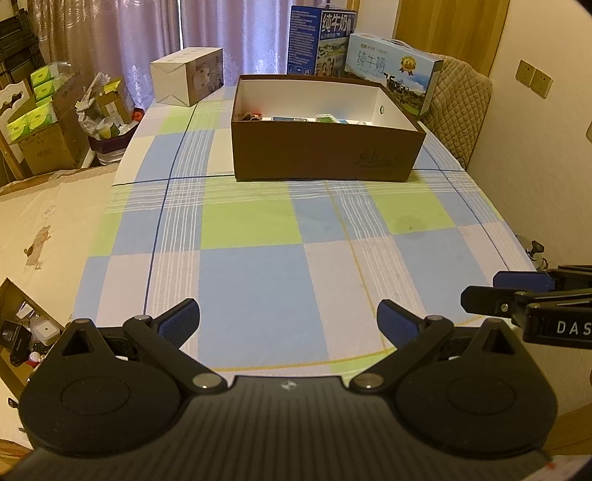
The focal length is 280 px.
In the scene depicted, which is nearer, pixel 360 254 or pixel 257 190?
pixel 360 254

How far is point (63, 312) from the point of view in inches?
21.14

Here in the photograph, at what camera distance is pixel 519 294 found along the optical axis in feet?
0.392

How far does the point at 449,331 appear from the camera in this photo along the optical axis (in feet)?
0.259

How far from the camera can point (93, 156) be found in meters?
1.038

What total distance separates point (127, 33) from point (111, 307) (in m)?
1.637

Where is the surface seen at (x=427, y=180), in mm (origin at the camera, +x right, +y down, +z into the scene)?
(296, -119, 533)

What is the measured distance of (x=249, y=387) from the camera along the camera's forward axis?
2.27 inches

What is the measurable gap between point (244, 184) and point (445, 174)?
0.449 meters

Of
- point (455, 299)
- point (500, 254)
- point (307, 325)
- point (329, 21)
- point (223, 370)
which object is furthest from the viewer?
point (329, 21)

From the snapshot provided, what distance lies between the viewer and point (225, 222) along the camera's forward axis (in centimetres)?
41.6

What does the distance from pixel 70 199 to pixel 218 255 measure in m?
0.860

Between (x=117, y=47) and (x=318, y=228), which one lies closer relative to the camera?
(x=318, y=228)

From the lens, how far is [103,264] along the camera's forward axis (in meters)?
0.344

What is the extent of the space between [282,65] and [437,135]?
104.2 cm

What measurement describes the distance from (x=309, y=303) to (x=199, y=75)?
2.164ft

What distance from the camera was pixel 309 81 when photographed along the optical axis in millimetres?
568

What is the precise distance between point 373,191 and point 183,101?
1.825ft

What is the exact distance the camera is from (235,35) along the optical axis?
1270 millimetres

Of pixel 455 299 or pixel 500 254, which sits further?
pixel 500 254

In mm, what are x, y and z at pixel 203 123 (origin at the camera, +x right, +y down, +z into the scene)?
(-209, -275, 611)

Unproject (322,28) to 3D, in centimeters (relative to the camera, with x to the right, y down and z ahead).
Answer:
(8.5, -53.5, 56.2)

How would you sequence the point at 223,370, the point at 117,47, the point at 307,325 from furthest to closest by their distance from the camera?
the point at 117,47 > the point at 307,325 > the point at 223,370
